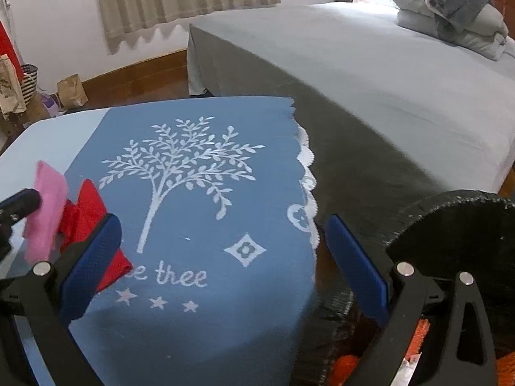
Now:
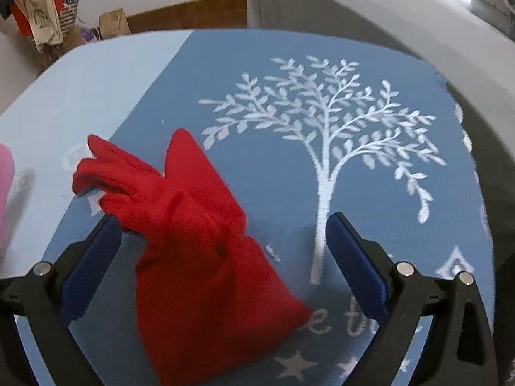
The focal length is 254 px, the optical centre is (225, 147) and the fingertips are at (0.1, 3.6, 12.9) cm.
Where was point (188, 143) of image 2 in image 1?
[89, 186]
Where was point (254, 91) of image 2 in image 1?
[133, 151]
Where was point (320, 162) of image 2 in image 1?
[156, 189]
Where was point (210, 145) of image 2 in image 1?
[102, 187]
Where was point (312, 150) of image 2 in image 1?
[154, 183]
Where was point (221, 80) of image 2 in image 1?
[117, 146]
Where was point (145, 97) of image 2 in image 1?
[73, 161]
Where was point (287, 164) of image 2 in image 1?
[139, 192]
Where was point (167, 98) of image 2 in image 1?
[85, 161]
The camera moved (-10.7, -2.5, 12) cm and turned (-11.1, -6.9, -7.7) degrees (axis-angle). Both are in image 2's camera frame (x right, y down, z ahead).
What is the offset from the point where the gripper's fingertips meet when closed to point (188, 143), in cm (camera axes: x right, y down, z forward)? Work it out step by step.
In image 1: (89, 186)
Lens distortion: too large to triangulate
Depth by eye ≈ 17.6 cm
Right of the camera = (x − centre x) × depth / focal length = (188 − 225) × 17.6 / 254 = -2.6 cm
Down from the camera = (y − centre y) × depth / focal length = (143 − 147) × 17.6 / 254 = -0.3 cm
Offset = (right, down, depth) − fingertips = (-2.6, -0.3, 17.6) − (0.1, 3.6, 12.9) = (-2.7, -3.9, 4.7) cm
Between the fingers? no
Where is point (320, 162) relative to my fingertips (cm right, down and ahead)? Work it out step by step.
In image 1: (156, 189)
Lens distortion: small
With the camera's turn undone = (156, 189) rotated by (11.1, 6.9, 7.7) degrees = (187, 132)
Shift in x = 187 − 320 = -133 px
Pixels from centre = 187 − 225 = -38 px
Depth = (focal length × move right − pixels from centre × move ahead) / shift = (254 × (-10.7) − (-38) × 12) / (-133) = (-2717.8 − (-456)) / (-133) = -2261.8 / (-133) = 17.0 cm
Right of the camera ≈ 6.7 cm
Down from the camera ≈ 1.1 cm
Offset = (right, down, depth) − fingertips = (6.7, 1.1, 17.0) − (0.1, 3.6, 12.9) = (6.6, -2.5, 4.1) cm
Between the fingers? no
